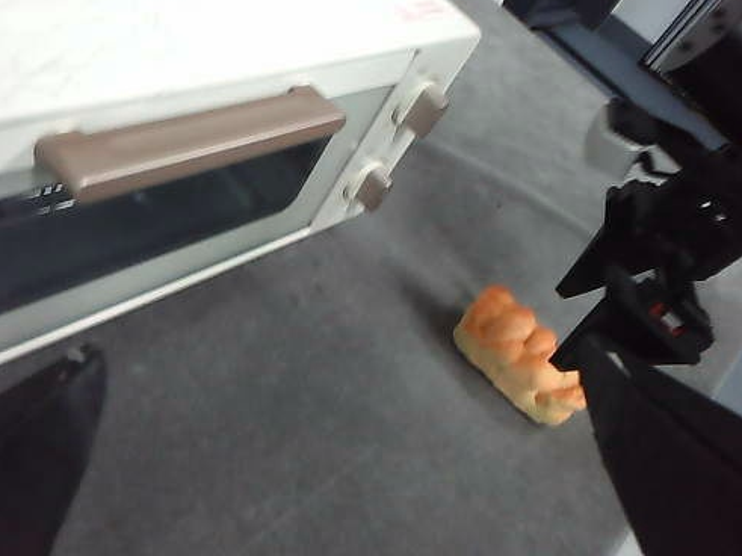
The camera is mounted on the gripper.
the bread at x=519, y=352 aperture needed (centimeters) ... 5.7
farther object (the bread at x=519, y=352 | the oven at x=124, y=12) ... bread
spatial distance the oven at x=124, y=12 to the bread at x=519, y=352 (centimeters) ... 34.7
